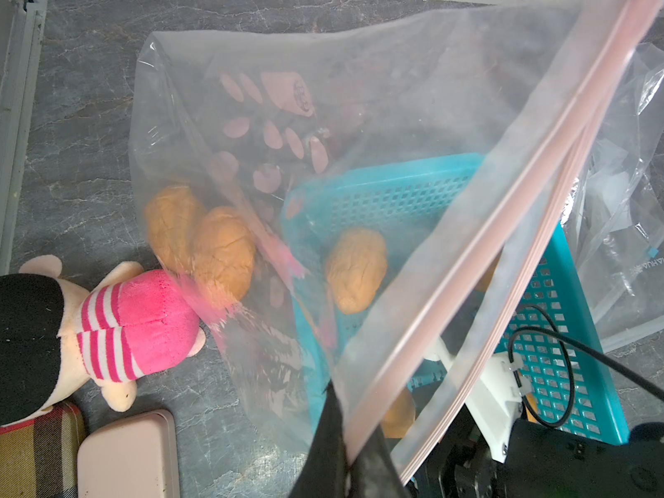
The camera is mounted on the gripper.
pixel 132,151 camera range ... 0.35 meters
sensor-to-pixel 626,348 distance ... 0.35 meters
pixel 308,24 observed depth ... 0.39 meters
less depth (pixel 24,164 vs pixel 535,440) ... pixel 535,440
